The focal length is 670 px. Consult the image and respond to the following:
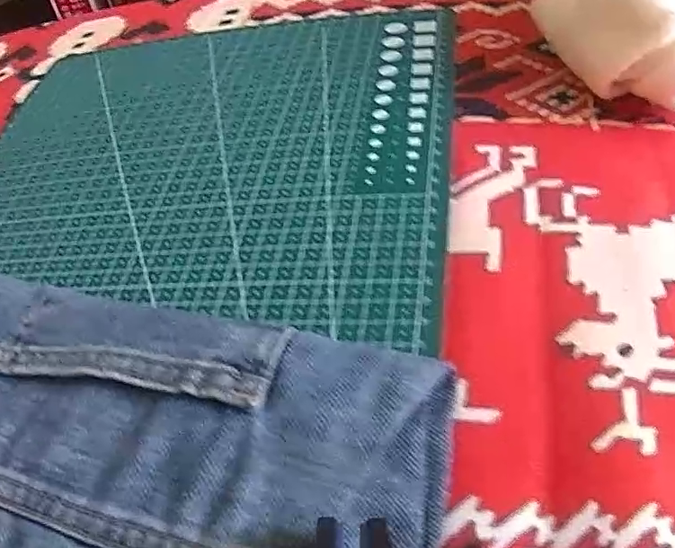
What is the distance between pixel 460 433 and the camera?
215 mm

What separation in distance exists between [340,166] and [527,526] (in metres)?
0.193

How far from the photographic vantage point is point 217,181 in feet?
1.084

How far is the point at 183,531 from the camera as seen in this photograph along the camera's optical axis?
17.6cm

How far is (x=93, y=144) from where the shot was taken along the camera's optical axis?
38.1 cm

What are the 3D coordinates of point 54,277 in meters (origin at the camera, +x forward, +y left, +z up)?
(0.305, 0.138, 0.002)

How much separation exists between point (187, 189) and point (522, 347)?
0.609ft

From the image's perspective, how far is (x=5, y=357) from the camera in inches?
9.23

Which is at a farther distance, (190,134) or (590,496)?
(190,134)

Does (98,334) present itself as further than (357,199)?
No

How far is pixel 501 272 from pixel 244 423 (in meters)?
0.122

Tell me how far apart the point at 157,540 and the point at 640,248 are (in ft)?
0.702

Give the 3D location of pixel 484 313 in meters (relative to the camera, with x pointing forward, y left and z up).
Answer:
(0.247, -0.056, -0.014)

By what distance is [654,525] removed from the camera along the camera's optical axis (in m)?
0.179

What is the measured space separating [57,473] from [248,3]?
1.332 feet

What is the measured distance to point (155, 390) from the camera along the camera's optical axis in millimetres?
209

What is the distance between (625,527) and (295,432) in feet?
0.350

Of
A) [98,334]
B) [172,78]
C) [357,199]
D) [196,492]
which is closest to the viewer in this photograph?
[196,492]

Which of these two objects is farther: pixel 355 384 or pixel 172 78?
pixel 172 78

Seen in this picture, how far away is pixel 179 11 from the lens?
0.505 meters

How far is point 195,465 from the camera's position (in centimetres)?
18.9

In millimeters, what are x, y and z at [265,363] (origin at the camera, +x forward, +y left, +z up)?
(210, 23, -28)

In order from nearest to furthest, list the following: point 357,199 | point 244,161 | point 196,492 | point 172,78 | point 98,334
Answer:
1. point 196,492
2. point 98,334
3. point 357,199
4. point 244,161
5. point 172,78
